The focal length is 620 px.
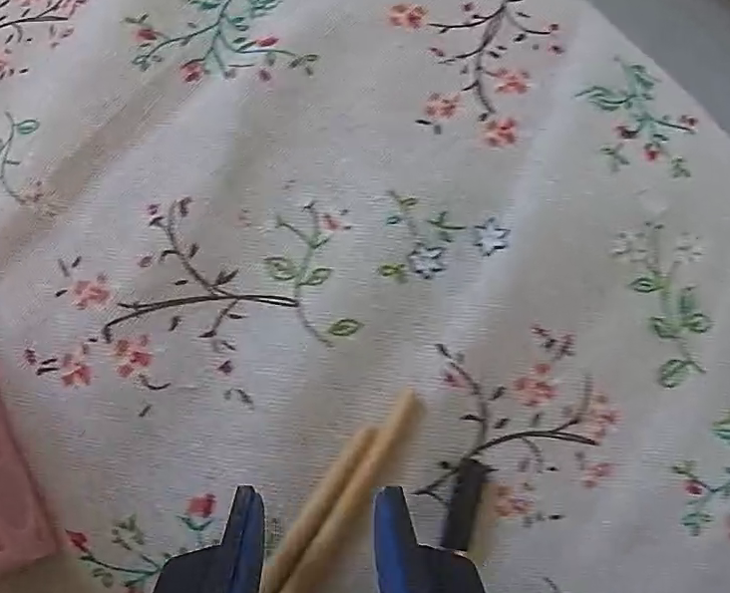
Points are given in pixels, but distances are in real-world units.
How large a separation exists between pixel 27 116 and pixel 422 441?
0.142 meters

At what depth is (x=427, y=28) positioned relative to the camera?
17.0 cm

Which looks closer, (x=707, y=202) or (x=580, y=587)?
(x=580, y=587)

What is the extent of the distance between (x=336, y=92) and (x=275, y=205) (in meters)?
0.037

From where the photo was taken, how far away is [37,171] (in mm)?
151

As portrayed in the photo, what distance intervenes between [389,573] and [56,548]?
86 millimetres

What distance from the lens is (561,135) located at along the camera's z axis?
0.165 meters

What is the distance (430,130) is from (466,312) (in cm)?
5.0

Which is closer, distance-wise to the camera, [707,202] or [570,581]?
[570,581]

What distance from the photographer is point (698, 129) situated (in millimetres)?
171

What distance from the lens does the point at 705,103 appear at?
0.497 m

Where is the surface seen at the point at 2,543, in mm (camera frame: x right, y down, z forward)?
(-75, 50, 104)

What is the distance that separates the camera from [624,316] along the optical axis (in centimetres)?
15.5

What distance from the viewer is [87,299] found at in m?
0.144

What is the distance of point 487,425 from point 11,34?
7.29 inches

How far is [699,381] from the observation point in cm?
15.3

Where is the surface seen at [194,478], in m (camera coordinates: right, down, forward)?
(-0.040, 0.042, 0.136)

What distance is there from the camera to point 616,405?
0.150 m

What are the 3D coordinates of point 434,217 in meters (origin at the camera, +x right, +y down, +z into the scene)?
(0.018, -0.020, 0.156)

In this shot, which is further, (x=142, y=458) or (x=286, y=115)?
(x=286, y=115)
